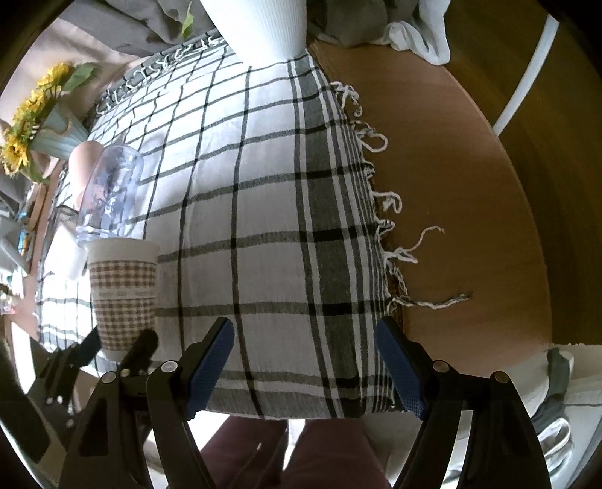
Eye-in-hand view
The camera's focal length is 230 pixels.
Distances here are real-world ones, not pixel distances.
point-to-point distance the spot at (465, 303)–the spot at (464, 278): 20 millimeters
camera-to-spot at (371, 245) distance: 165 millimeters
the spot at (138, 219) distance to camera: 217 millimeters
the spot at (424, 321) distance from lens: 153 millimeters
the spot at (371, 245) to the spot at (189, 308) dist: 159 millimeters
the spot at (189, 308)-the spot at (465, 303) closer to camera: the spot at (465, 303)
